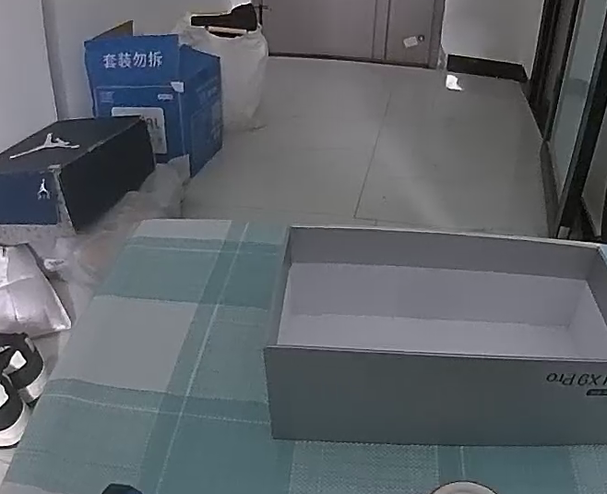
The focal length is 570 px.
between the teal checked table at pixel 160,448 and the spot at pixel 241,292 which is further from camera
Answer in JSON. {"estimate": "spot at pixel 241,292"}
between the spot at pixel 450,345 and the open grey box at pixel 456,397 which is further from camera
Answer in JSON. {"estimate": "spot at pixel 450,345"}
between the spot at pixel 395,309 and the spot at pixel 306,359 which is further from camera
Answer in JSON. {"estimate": "spot at pixel 395,309"}
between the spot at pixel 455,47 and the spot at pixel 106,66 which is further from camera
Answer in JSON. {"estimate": "spot at pixel 455,47"}
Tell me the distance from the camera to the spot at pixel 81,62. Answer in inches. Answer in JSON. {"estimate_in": 54.4}
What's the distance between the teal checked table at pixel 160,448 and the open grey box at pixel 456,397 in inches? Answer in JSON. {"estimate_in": 5.7}
